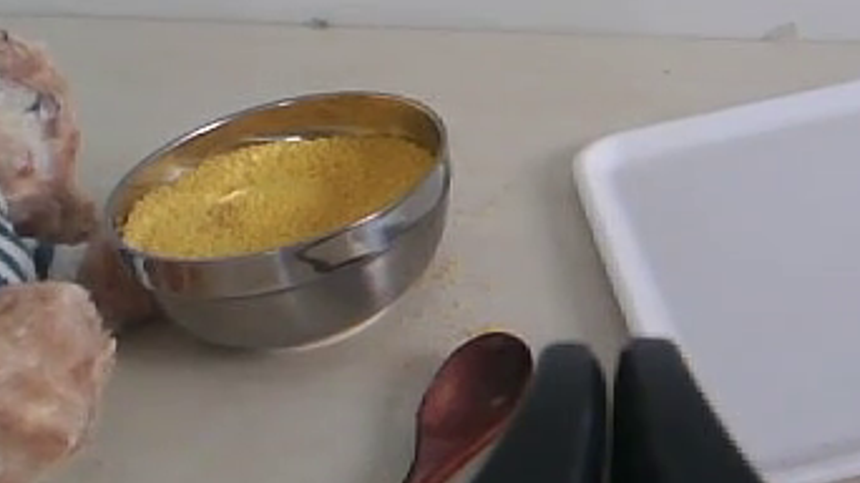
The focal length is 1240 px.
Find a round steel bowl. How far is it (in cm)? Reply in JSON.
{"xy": [300, 295], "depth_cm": 46.2}
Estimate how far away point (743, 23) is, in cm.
72.5
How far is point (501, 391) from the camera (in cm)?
45.7
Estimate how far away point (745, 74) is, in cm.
68.7
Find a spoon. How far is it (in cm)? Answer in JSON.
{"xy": [474, 396], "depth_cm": 45.8}
